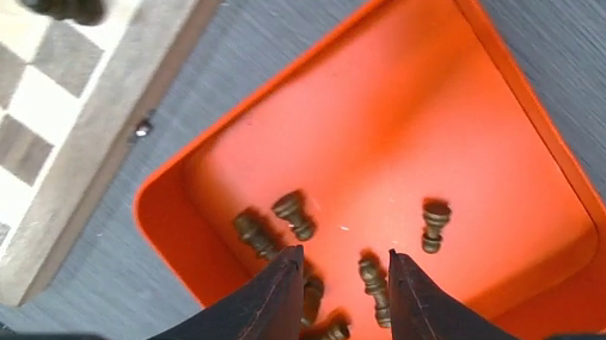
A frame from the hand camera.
After a horizontal flip of this frame, like a selfie preview, where would the board at (62, 92) appear: left or right? -> right
If the gripper must avoid moving toward the dark pawn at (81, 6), should it shift left or right in the camera image? -> right
If you were moving the orange tray at (411, 106) instead, would you move it left or right, as the camera sees it, to put it dead centre? -> left
If the camera were level and pointing due north, would the dark pawn be toward the west or east? -> west
